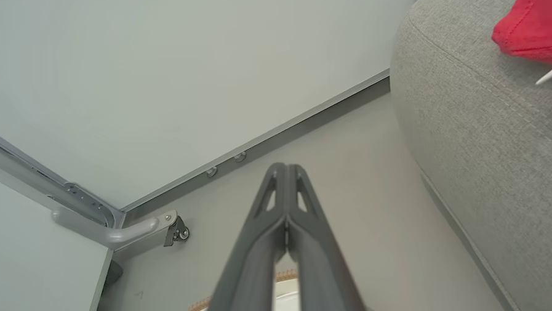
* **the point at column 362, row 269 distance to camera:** 20.1 inches.
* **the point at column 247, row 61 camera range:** 24.7 inches.
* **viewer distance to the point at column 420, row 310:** 17.0 inches.
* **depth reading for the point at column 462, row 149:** 10.1 inches.
